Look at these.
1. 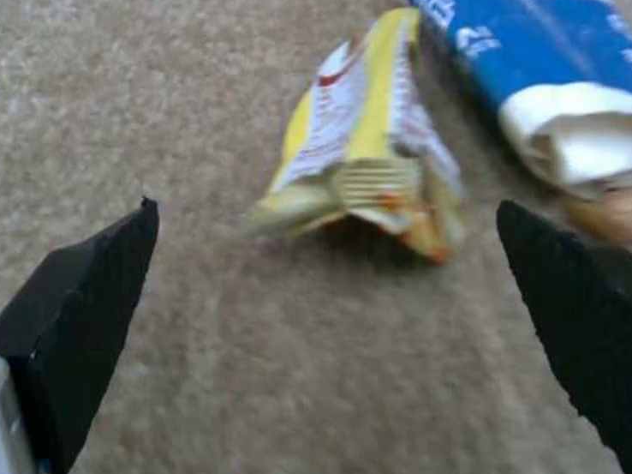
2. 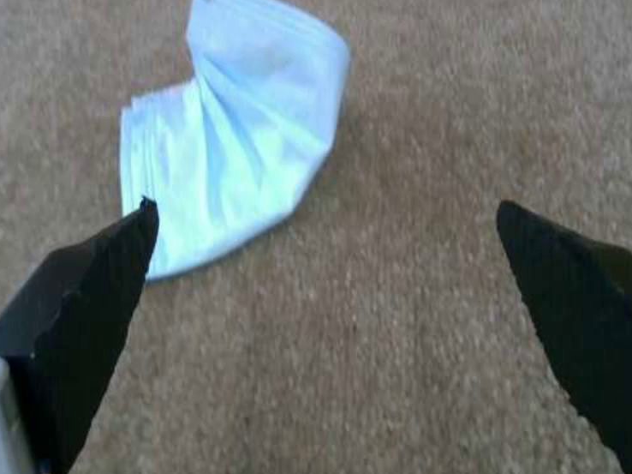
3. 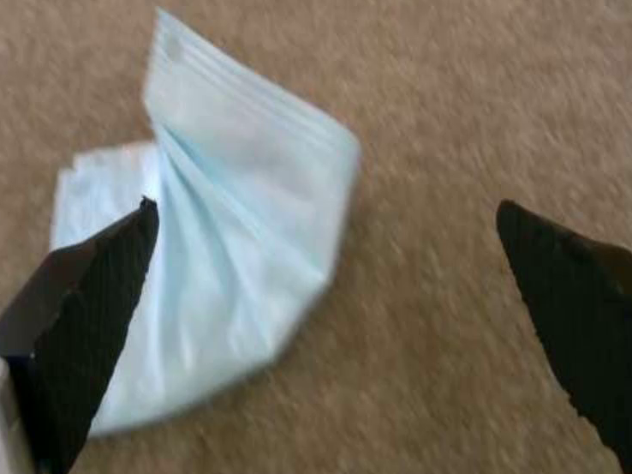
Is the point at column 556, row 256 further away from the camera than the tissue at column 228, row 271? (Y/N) N
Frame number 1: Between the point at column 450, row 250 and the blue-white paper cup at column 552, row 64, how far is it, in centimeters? Roughly 7.5 cm
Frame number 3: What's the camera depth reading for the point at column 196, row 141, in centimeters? Roughly 14.4 cm
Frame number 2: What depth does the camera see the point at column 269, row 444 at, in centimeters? Roughly 14.6 cm
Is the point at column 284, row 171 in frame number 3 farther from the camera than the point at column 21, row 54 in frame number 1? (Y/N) N
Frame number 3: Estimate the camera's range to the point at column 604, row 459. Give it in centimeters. Roughly 13.5 cm
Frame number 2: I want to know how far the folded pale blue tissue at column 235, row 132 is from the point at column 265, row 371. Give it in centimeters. Roughly 8.9 cm
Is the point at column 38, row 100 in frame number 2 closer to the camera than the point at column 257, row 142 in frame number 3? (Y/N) N
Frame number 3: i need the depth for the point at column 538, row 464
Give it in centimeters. Roughly 13.4 cm
